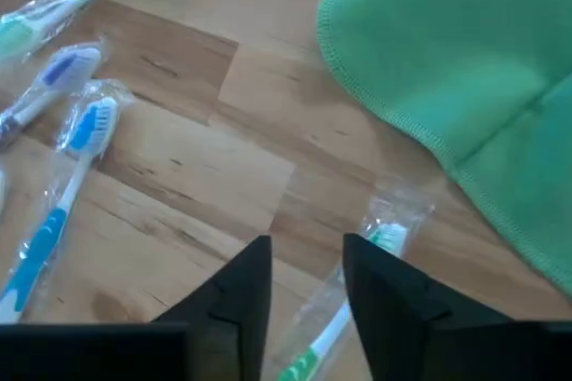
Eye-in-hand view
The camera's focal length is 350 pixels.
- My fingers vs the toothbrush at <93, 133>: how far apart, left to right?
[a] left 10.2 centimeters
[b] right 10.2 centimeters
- a
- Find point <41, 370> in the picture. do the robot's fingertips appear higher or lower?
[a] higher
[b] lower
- a
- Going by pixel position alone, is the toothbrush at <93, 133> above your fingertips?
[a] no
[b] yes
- b
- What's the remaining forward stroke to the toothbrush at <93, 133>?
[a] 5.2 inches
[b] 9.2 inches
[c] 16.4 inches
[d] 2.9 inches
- d
